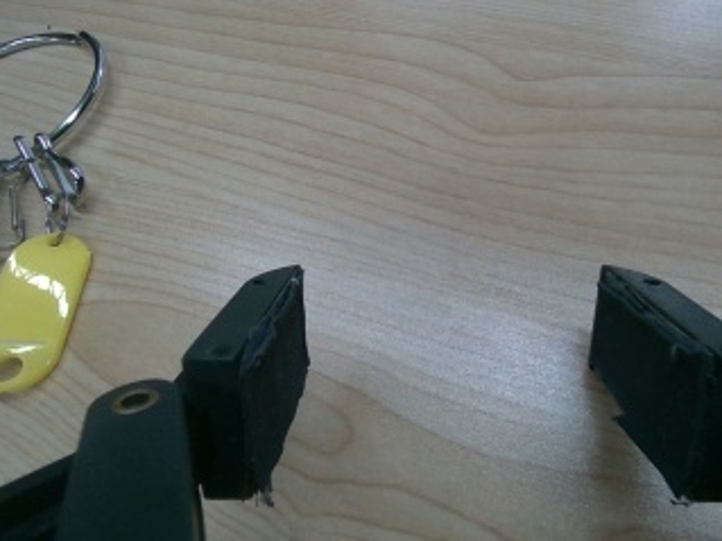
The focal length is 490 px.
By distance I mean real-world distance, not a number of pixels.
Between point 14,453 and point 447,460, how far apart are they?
0.107 metres

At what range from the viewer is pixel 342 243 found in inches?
5.44

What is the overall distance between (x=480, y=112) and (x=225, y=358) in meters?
0.117

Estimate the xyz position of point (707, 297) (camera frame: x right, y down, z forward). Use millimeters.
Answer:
(80, 6, 107)

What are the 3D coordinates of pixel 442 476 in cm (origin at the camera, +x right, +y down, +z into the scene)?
(1.7, 4.4, 10.3)

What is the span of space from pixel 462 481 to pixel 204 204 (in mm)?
110

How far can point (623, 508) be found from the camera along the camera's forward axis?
0.301ft

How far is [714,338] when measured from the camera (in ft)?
0.202

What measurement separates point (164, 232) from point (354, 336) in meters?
0.072

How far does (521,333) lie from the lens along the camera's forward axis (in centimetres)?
11.3

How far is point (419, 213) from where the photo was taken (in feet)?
0.449

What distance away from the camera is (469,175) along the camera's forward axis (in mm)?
139

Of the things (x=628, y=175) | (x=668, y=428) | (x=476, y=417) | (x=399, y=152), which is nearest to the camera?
(x=668, y=428)

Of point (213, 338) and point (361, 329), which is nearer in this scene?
point (213, 338)

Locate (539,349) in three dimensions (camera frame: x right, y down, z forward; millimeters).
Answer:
(41, 18, 111)

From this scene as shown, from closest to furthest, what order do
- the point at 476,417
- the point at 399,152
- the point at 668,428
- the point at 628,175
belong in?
the point at 668,428 < the point at 476,417 < the point at 628,175 < the point at 399,152

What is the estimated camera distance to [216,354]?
0.069 meters

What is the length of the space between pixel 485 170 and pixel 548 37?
2.37 inches

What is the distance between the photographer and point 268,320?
0.260ft

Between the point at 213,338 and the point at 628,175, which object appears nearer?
the point at 213,338

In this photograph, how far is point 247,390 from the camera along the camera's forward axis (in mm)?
69

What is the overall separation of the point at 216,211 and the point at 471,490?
107 mm
